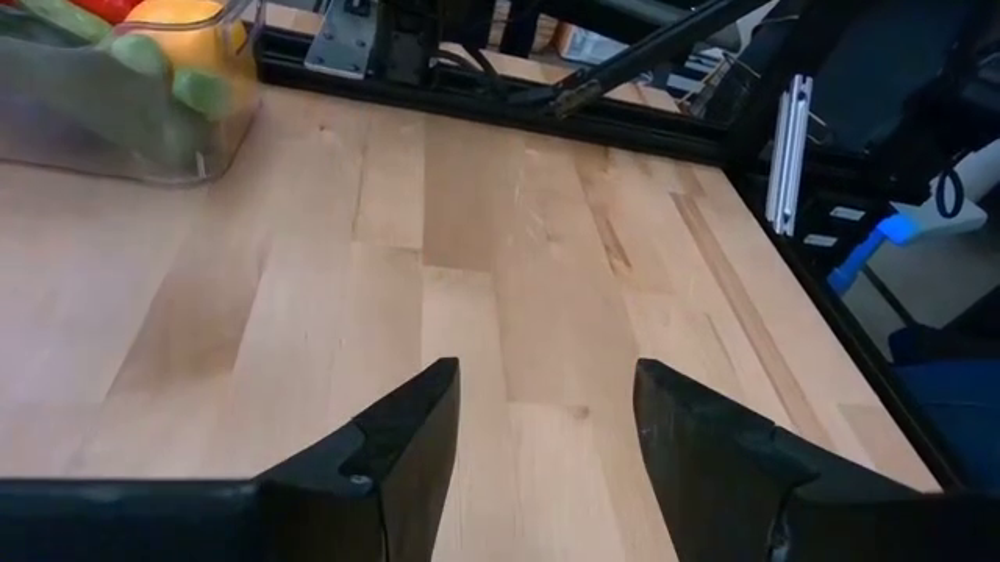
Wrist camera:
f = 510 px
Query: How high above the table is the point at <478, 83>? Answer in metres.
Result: around 0.018 metres
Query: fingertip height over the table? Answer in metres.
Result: around 0.146 metres
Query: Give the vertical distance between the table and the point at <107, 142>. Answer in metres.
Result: around 0.024 metres
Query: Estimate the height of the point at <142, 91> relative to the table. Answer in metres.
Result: around 0.057 metres
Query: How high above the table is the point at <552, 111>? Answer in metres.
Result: around 0.021 metres
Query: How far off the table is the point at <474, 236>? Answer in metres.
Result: around 0.000 metres
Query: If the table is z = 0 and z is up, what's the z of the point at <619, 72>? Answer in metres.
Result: around 0.074 metres
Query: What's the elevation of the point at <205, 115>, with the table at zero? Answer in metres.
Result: around 0.039 metres
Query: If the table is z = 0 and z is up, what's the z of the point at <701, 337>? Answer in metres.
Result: around 0.000 metres
